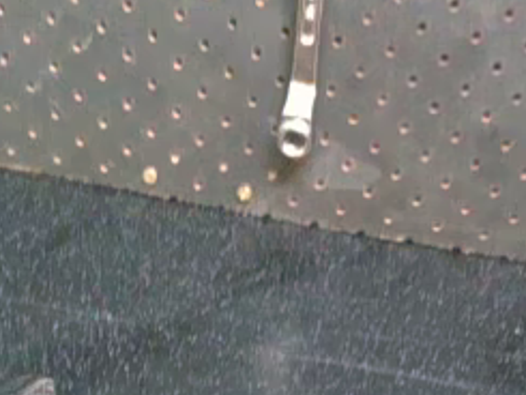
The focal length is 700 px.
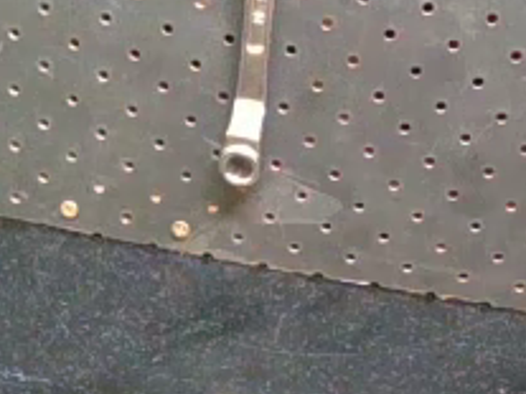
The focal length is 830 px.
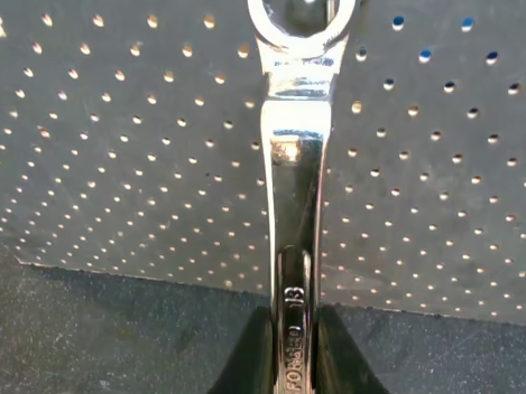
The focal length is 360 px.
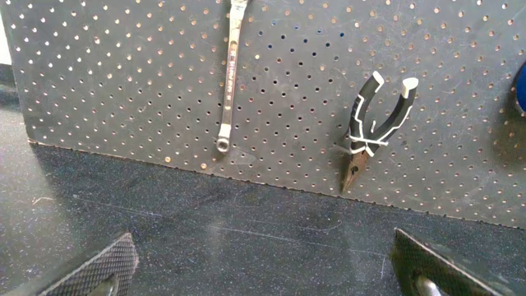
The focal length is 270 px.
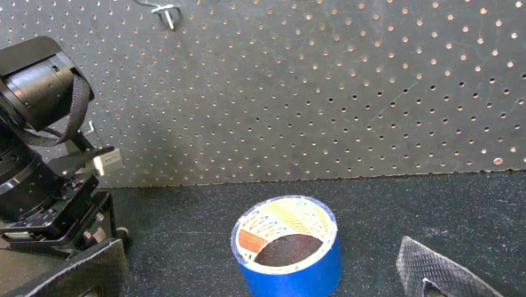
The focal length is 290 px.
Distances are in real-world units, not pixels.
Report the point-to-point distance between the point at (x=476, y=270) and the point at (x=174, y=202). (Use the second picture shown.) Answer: Approximately 13.9 centimetres
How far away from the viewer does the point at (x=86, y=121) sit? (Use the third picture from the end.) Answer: Approximately 21.0 centimetres
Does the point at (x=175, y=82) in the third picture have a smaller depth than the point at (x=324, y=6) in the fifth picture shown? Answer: Yes
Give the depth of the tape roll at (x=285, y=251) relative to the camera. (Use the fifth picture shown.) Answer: Approximately 28.9 centimetres
